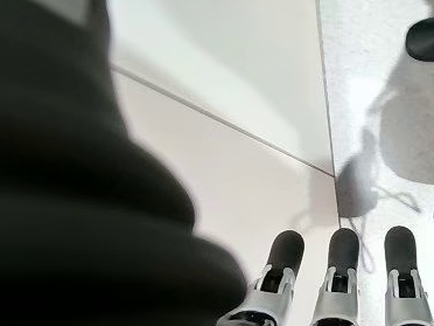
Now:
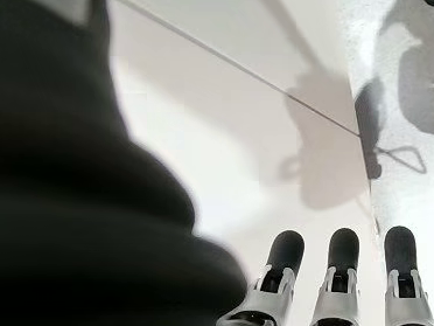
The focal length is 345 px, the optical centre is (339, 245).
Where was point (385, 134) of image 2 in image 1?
[362, 176]
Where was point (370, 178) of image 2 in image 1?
[345, 217]
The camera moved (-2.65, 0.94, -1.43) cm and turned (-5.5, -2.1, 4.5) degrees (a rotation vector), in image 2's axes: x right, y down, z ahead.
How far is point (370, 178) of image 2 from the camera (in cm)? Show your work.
In image 1: (345, 217)
Lens distortion: small
Without the rotation = (345, 217) rotated by (5.5, 2.1, -4.5) degrees = (354, 182)
Disparity in x = 354 − 370 = -16 px
Pixels from centre = 354 − 339 = 15 px
Depth = (focal length × move right − pixels from centre × move ahead) ÷ disparity = (345 × (-2.65) − 15 × (-1.43)) ÷ (-16) = (-914.25 − (-21.45)) ÷ (-16) = -892.8 ÷ (-16) = 55.8 cm
